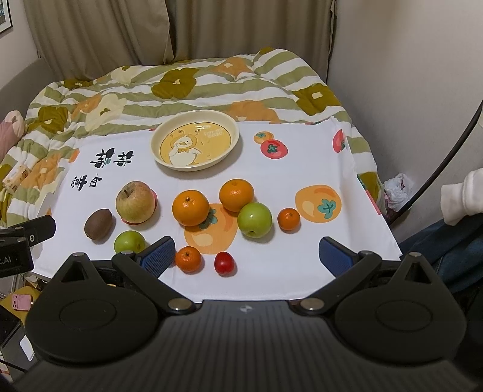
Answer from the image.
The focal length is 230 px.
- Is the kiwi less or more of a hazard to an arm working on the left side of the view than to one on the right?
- More.
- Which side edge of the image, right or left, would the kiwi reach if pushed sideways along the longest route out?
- Right.
